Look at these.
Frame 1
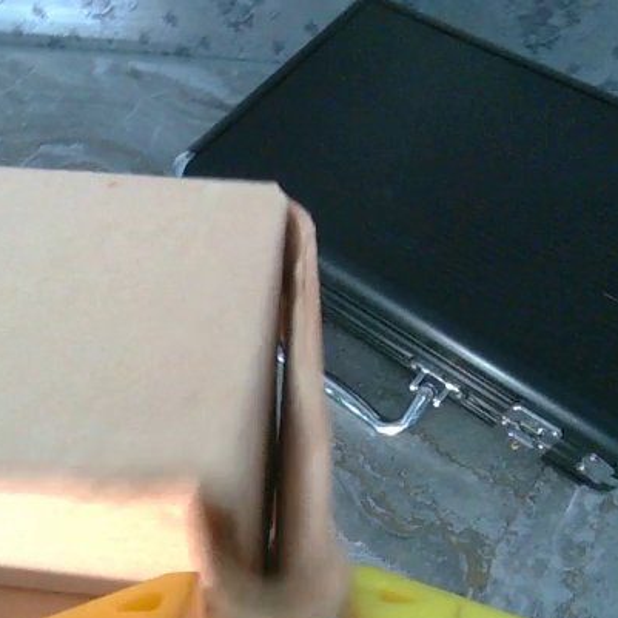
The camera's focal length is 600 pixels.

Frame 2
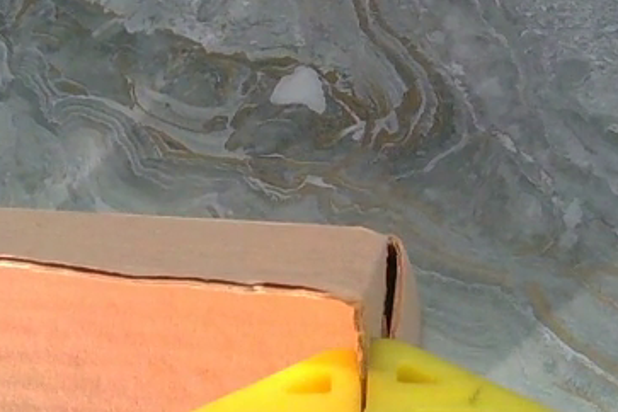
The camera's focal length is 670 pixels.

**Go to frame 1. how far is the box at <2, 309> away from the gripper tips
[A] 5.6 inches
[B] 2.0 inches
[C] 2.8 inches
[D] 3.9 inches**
C

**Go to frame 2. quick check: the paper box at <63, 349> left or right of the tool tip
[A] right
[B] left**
B

